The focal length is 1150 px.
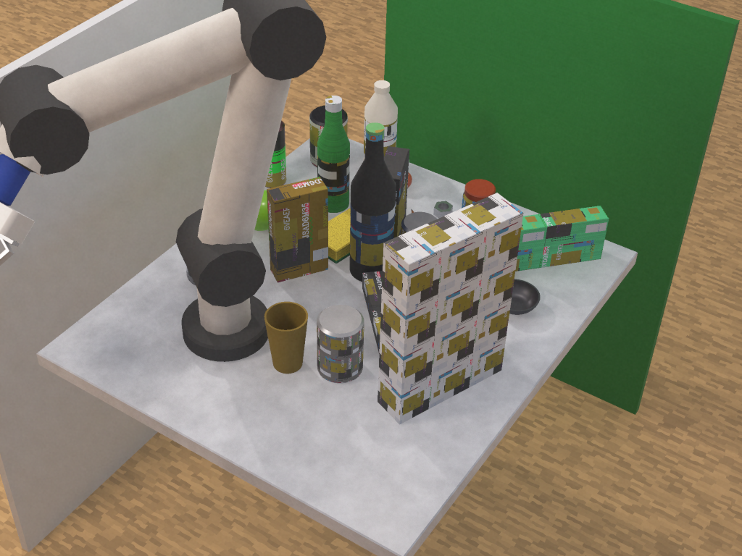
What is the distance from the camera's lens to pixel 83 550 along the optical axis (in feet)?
7.78

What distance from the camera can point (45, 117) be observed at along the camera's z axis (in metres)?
1.57

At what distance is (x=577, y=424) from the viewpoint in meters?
2.67

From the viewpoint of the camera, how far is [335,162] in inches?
82.29

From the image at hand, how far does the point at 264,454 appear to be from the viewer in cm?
171.7

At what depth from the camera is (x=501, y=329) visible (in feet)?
5.88

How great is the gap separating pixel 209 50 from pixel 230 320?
0.47 m

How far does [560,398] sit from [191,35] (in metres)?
1.49

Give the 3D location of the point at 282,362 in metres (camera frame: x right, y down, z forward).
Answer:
(-0.141, 0.134, 1.825)

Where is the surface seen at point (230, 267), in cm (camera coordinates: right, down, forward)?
(-21.5, -1.6, 174.6)

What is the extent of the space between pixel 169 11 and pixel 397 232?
581 mm

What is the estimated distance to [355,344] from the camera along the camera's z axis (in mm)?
1781

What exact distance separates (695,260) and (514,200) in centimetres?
82.8

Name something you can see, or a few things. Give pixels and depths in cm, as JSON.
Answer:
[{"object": "box", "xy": [446, 305], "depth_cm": 166.3}, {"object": "can", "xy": [340, 343], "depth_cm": 176.8}]

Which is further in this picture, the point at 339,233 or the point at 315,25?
the point at 339,233

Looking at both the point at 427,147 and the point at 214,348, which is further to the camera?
the point at 427,147

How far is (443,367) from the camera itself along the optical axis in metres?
1.75

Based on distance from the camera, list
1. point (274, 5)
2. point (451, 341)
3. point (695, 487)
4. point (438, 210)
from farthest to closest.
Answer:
1. point (695, 487)
2. point (438, 210)
3. point (451, 341)
4. point (274, 5)
